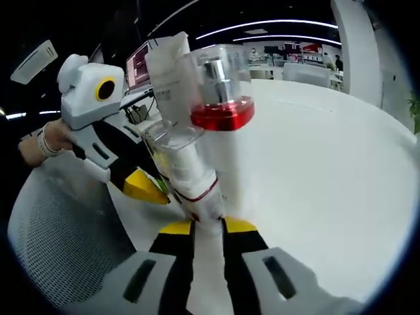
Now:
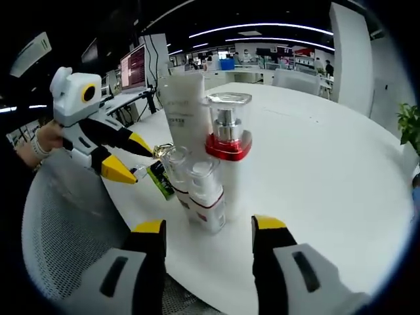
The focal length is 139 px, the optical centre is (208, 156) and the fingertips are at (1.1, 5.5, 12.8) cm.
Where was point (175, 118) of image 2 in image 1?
[161, 91]
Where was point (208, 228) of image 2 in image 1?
[204, 230]
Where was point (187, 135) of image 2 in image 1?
[175, 109]
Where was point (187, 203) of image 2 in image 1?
[178, 197]
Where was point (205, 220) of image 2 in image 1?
[198, 220]
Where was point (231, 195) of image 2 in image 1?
[232, 188]
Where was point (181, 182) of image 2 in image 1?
[162, 166]
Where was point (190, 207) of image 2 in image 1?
[182, 202]
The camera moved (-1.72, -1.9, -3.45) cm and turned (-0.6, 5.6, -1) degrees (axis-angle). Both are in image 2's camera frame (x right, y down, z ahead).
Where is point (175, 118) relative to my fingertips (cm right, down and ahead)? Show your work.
Same point in image 1: (161, 91)
Lens distortion: too large to triangulate
Depth ≈ 13.4 cm
Right of the camera ≈ -3.3 cm
Down from the camera ≈ -3.9 cm
Offset = (right, down, depth) - fingertips = (-3.3, -3.9, 13.4) - (1.1, 5.5, 12.8) = (-4.4, -9.4, 0.6) cm
Between the fingers? no
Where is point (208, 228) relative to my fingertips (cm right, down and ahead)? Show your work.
Same point in image 1: (204, 230)
Lens distortion: small
Corrected for the turn = (204, 230) rotated by (0.6, -5.6, 1) degrees = (189, 229)
Disparity in x = 189 - 208 = -19 px
Pixels from centre = 189 - 208 = -19 px
Depth = (focal length · move right - pixels from centre · move ahead) / disparity = (139 · (-1.72) - (-19) · (-3.45)) / (-19) = (-239.08 - 65.55) / (-19) = -304.63 / (-19) = 16.0 cm
Right of the camera ≈ 0.0 cm
Down from the camera ≈ 9.2 cm
Offset = (right, down, depth) - fingertips = (0.0, 9.2, 16.0) - (1.1, 5.5, 12.8) = (-1.1, 3.7, 3.2) cm
Between the fingers? no
